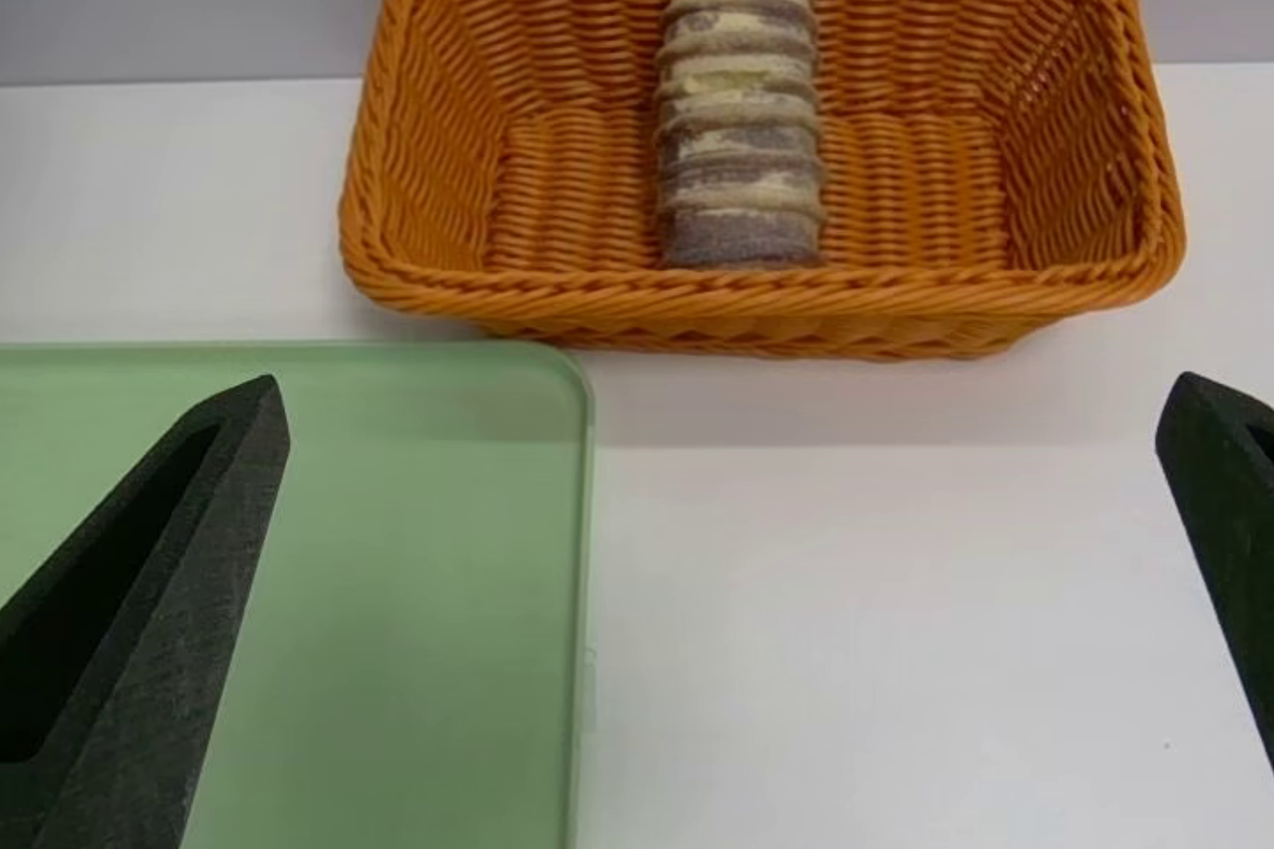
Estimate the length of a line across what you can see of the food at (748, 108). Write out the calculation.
Real span ≈ 6.3 cm
Opposite edges: (657, 108), (816, 108)
Apparent span = 816 - 657 = 159 px
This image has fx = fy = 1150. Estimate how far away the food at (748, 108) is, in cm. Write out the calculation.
Distance from the camera = focal length × real span / apparent span = 1150 × 6.3 / 159 = 45.6 cm
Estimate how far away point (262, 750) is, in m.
0.410
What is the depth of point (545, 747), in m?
0.405
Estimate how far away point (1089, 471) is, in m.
0.446
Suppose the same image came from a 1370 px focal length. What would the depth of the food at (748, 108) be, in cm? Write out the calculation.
Distance from the camera = focal length × real span / apparent span = 1370 × 6.3 / 159 = 54.3 cm
